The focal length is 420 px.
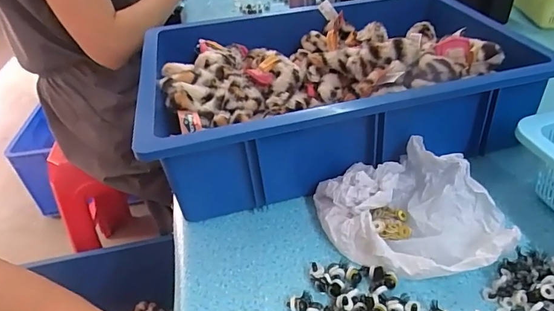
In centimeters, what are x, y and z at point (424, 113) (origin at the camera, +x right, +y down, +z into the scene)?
(14.9, -4.2, 40.7)

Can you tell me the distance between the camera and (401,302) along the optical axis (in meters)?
0.334

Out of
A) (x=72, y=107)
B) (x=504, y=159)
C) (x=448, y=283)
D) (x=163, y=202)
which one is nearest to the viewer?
(x=448, y=283)

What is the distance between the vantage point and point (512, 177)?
1.478 ft

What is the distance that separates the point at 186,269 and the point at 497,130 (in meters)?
0.376

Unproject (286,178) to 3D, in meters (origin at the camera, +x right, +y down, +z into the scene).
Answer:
(0.010, 0.023, 0.431)

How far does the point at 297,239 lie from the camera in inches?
16.14

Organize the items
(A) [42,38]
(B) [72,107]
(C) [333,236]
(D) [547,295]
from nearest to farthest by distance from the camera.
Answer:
(D) [547,295] → (C) [333,236] → (A) [42,38] → (B) [72,107]

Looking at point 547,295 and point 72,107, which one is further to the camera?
point 72,107

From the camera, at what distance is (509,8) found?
83.7 centimetres

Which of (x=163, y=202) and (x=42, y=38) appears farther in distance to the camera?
(x=163, y=202)

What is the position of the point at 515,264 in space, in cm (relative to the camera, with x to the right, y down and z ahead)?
(20.8, 9.6, 35.1)

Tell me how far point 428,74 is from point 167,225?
0.797 m

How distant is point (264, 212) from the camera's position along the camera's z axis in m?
0.447

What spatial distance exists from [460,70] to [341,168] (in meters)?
0.177

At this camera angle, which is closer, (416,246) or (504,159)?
(416,246)

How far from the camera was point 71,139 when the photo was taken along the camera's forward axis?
1000 millimetres

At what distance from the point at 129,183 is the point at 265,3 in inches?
20.72

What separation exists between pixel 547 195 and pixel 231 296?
32.7 centimetres

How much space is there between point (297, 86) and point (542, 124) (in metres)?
0.282

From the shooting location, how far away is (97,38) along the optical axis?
0.771 m

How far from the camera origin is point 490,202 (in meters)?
0.371

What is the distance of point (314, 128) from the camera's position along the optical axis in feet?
1.271
